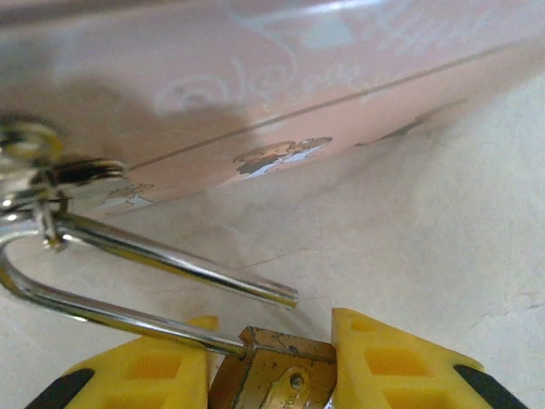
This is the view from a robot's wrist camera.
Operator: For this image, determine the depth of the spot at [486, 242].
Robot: 11.8 centimeters
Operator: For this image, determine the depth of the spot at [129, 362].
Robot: 6.5 centimeters
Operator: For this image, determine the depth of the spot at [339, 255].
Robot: 11.1 centimeters
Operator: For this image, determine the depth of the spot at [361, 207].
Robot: 11.4 centimeters
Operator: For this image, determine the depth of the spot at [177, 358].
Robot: 6.9 centimeters
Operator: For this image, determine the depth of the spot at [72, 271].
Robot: 10.0 centimeters
